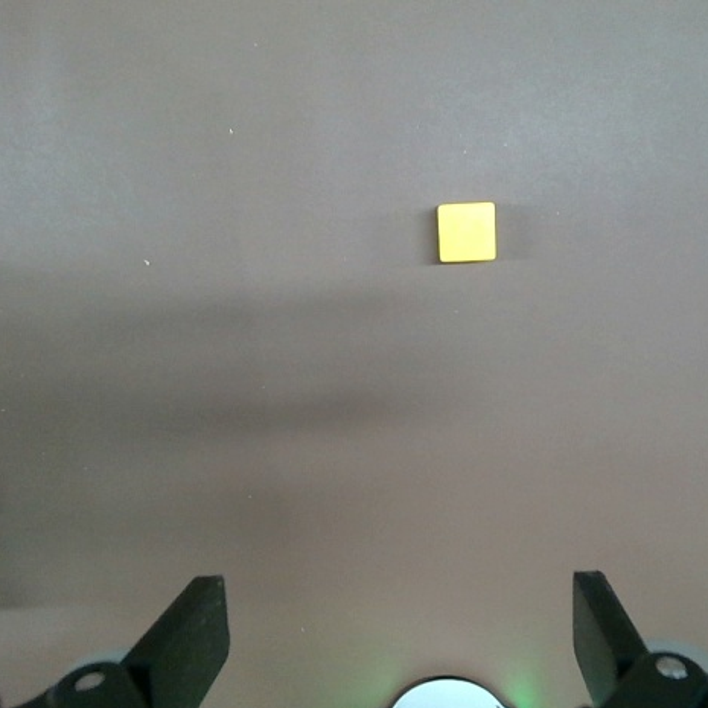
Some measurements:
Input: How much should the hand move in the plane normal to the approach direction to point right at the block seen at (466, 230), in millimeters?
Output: 39 mm right / 138 mm up.
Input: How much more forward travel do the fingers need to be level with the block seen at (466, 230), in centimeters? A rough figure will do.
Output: 38 cm.
